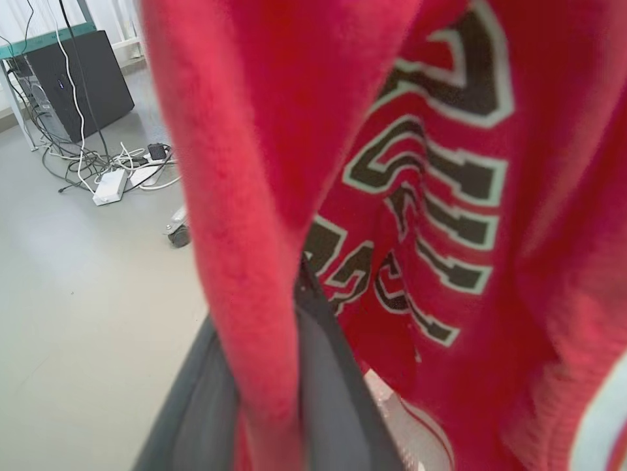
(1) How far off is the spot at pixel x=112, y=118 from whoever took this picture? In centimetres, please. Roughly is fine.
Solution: 175 centimetres
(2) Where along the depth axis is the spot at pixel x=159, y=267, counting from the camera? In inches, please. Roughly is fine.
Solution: 32 inches
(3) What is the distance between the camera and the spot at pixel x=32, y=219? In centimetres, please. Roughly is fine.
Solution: 104 centimetres
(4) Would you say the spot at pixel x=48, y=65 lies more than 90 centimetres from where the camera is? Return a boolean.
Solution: true
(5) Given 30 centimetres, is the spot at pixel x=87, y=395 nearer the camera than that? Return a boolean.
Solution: false
